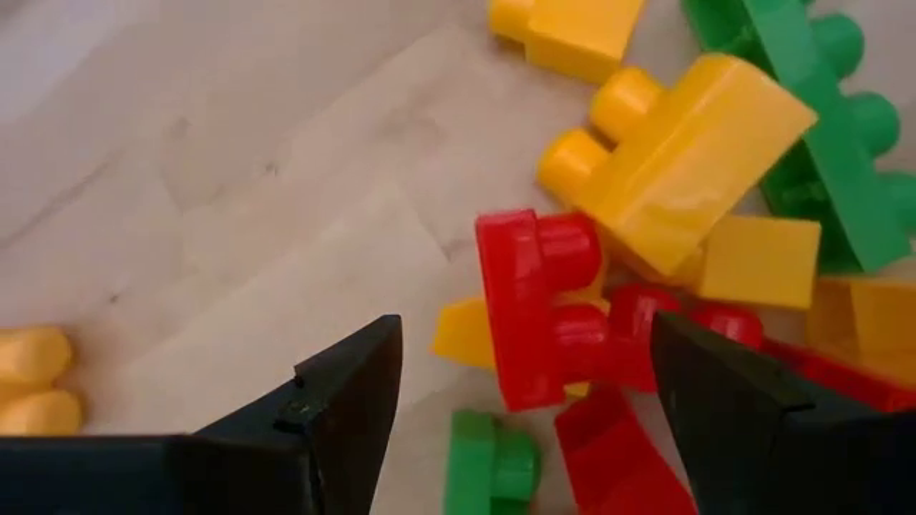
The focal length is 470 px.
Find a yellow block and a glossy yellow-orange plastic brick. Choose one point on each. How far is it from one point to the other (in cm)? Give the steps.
Yellow block: pixel (759, 271), depth ≈ 16.3 cm
Glossy yellow-orange plastic brick: pixel (704, 133), depth ≈ 13.7 cm
Gap across the image ≈ 5.3 cm
Depth gap = 16.3 - 13.7 = 2.6 cm
Distance = √(gap across the image² + depth gap²) = √(5.3² + 2.6²) = 5.9 cm
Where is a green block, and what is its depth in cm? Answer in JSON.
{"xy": [822, 186], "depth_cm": 16.1}
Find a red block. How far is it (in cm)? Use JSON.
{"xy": [624, 481], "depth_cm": 15.3}
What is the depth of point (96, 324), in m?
0.24
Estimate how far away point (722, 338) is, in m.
0.09
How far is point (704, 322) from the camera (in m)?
0.17
